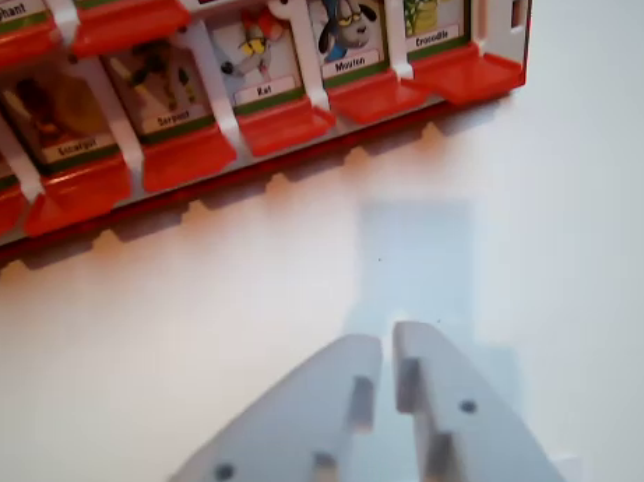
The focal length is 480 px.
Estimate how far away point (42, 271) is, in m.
0.17
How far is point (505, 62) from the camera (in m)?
0.16
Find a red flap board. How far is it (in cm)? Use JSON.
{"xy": [80, 194], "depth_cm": 14.6}
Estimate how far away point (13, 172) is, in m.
0.15
